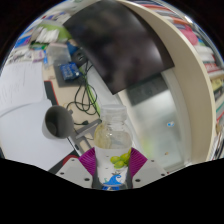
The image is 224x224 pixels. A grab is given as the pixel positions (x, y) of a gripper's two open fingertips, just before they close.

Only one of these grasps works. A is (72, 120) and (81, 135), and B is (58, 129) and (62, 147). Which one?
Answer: B

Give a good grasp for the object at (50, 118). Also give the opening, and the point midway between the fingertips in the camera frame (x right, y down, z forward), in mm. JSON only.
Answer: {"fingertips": [[55, 129], [66, 147]], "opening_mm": 54, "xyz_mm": [-133, 70, 187]}

